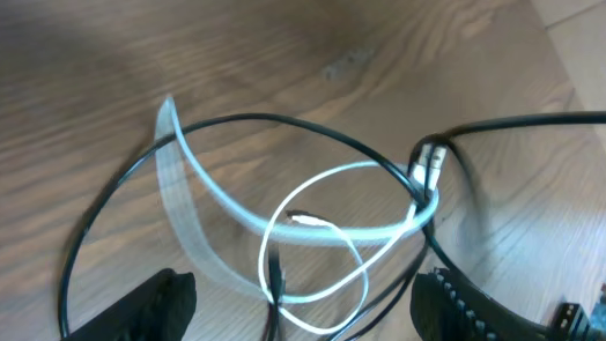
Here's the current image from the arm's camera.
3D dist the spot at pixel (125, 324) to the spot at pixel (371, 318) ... 32 cm
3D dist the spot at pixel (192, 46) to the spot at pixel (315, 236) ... 19 cm
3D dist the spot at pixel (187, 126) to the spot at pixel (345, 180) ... 15 cm
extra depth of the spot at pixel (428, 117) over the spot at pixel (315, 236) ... 12 cm
